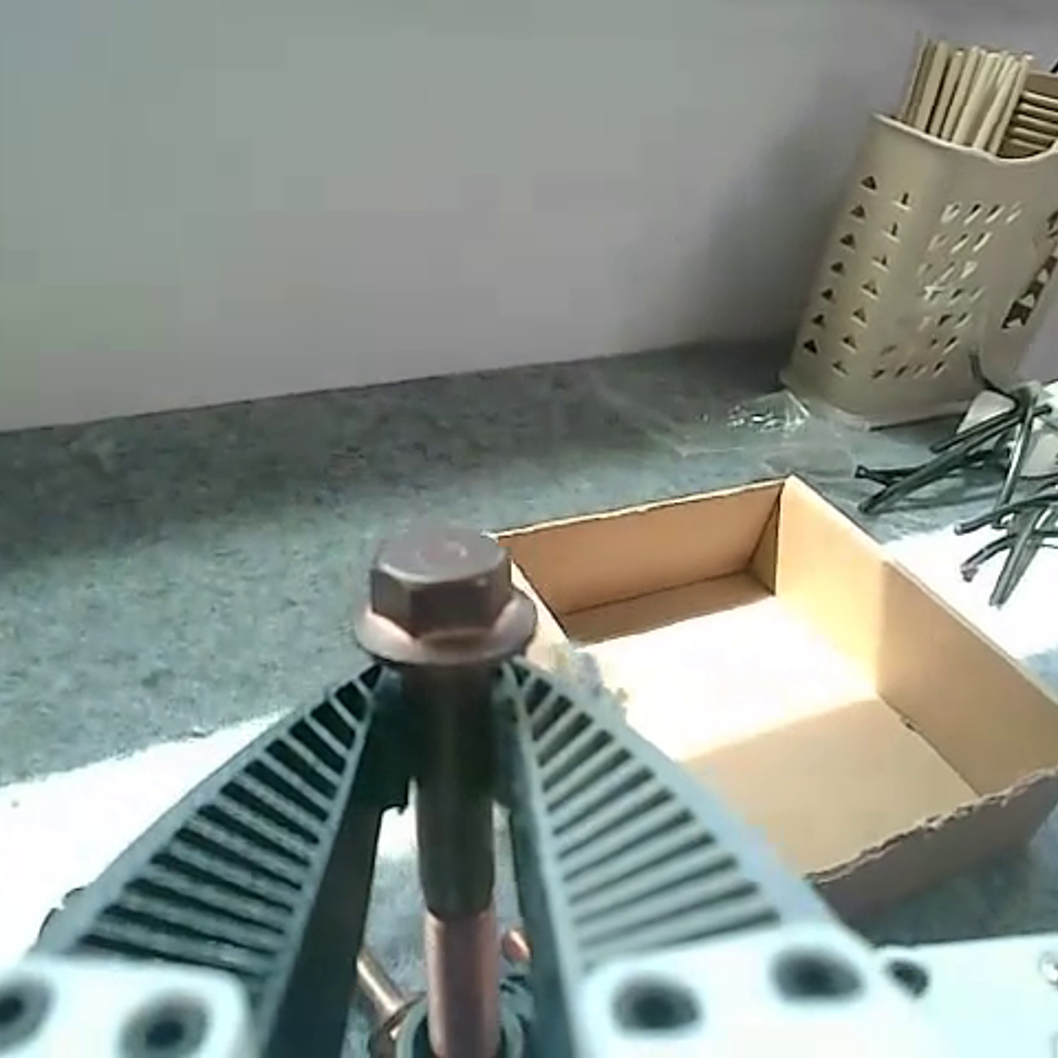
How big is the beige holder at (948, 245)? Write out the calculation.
True size ≈ 17.4 cm
Edge pixels: (896, 423), (997, 157)
Size in the image = √((997 - 896)² + (423 - 157)²) = 285 px
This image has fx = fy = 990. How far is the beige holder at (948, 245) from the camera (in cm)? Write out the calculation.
Depth = focal length × true size / size in the image = 990 × 17.4 / 285 = 60.4 cm
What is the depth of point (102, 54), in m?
0.447
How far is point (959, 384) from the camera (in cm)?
68.3
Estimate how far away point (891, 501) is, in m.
0.586
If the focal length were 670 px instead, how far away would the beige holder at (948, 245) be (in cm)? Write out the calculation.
Depth = focal length × true size / size in the image = 670 × 17.4 / 285 = 40.9 cm
